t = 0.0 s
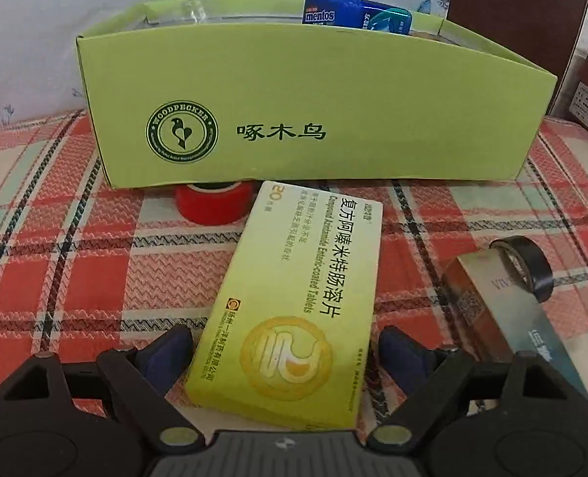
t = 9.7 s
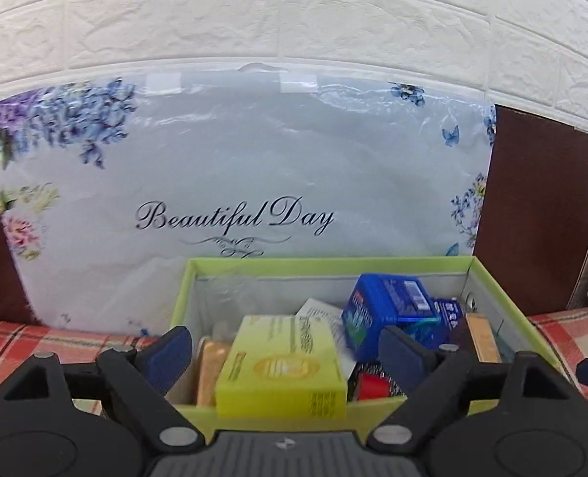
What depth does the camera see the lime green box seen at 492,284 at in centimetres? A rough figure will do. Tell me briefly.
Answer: Approximately 30 cm.
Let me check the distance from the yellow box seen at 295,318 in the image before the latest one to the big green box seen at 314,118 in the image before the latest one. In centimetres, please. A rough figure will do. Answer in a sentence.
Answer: I'd say 10 cm.
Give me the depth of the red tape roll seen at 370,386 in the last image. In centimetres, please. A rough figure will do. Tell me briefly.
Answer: Somewhere near 25 cm.
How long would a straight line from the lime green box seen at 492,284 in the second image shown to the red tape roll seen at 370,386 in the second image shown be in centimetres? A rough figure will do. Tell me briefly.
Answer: About 15 cm apart.
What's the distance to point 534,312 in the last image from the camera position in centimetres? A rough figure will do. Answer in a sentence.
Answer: It's 39 cm away.
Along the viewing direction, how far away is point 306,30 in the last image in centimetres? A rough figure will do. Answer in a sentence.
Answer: It's 27 cm away.
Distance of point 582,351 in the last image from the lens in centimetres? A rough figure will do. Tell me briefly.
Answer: Around 31 cm.
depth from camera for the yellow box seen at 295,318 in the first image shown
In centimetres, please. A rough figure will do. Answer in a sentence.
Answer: That's 14 cm.
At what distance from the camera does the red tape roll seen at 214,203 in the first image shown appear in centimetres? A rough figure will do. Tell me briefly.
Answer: 19 cm.
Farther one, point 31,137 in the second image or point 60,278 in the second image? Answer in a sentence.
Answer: It's point 60,278 in the second image.
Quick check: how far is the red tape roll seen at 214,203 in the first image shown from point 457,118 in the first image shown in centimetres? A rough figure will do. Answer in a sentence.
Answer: It's about 15 cm.
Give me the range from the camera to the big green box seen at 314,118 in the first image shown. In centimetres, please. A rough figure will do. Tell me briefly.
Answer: 18 cm or so.
